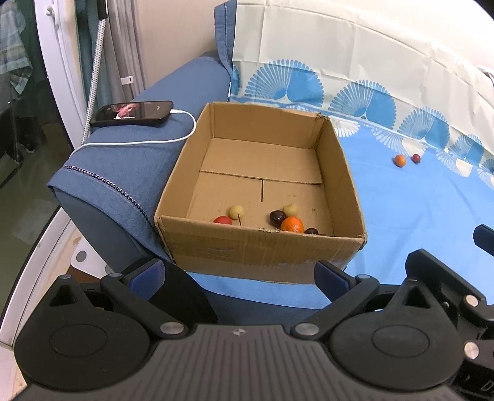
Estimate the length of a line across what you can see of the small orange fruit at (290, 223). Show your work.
Actual span ≈ 3.5 cm
Opposite edges: (282, 222), (303, 225)
Span in the image = √((303 − 282)² + (225 − 222)²) = 21 px
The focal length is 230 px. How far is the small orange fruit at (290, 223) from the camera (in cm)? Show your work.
Depth = focal length × actual span / span in the image = 230 × 3.5 / 21 = 38.3 cm
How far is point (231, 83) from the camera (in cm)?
69.8
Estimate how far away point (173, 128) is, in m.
0.385
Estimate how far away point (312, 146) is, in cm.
54.7
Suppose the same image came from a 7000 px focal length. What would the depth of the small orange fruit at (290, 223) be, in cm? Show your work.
Depth = focal length × actual span / span in the image = 7000 × 3.5 / 21 = 1166.7 cm
